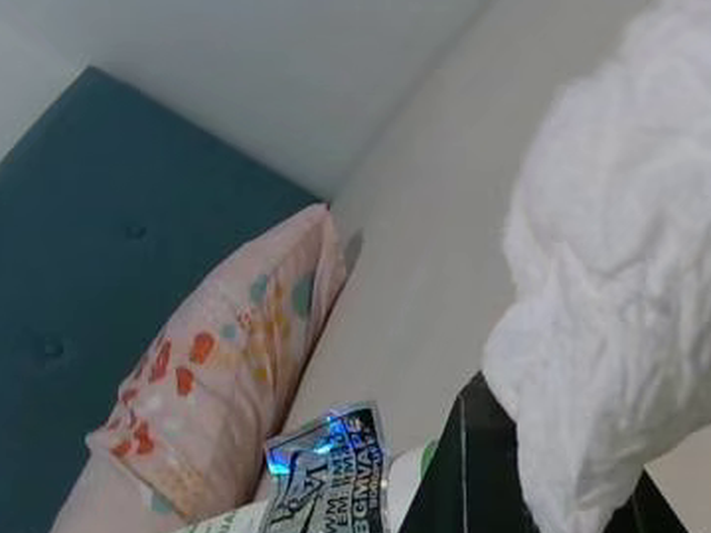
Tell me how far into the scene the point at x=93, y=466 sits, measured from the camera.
About 84.1 cm
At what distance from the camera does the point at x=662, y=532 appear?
About 7.0 cm
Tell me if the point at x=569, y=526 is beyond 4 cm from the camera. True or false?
True
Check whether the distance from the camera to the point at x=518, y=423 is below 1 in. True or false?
False
